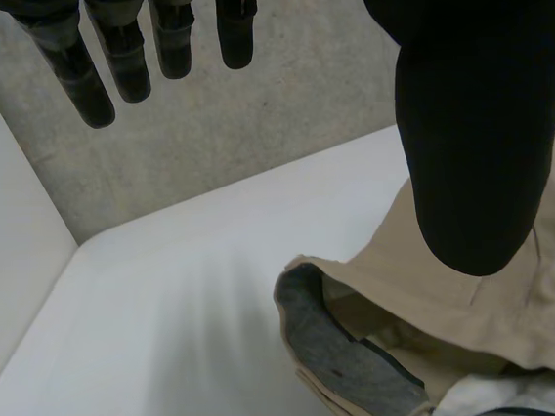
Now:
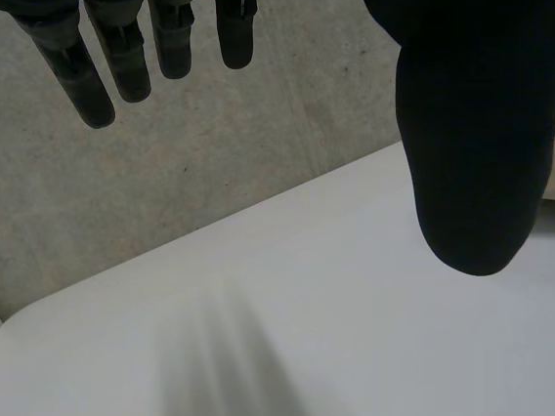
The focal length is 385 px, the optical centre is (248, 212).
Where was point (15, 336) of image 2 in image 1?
[93, 257]
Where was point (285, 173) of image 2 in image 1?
[369, 114]
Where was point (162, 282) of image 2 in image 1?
[241, 215]
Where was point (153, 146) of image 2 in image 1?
[234, 76]
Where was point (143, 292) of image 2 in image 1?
[221, 223]
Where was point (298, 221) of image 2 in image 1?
[388, 162]
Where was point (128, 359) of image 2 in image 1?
[216, 283]
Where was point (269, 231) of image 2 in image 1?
[355, 171]
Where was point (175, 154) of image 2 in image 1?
[255, 86]
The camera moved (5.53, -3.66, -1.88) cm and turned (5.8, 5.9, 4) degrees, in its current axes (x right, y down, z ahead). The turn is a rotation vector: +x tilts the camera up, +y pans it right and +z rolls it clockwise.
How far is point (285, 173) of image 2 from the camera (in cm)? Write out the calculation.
Same point in image 1: (369, 114)
Lens distortion: small
With the camera's turn undone = (369, 114) rotated by (-5.8, -5.9, -4) degrees = (319, 150)
Disparity in x = 319 - 285 = 34 px
Pixels from centre = 319 - 248 = 71 px
Depth = (focal length * move right - pixels from centre * move ahead) / disparity = (385 * 5.53 - 71 * (-1.88)) / 34 = (2129.05 - (-133.48)) / 34 = 2262.53 / 34 = 66.5 cm
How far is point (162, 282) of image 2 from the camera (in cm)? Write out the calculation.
Same point in image 1: (241, 215)
Lens distortion: small
With the camera's turn undone = (241, 215) rotated by (-5.8, -5.9, -4) degrees = (203, 256)
Disparity in x = 203 - 162 = 41 px
Pixels from centre = 203 - 248 = -45 px
Depth = (focal length * move right - pixels from centre * move ahead) / disparity = (385 * 5.53 - (-45) * (-1.88)) / 41 = (2129.05 - 84.6) / 41 = 2044.45 / 41 = 49.9 cm
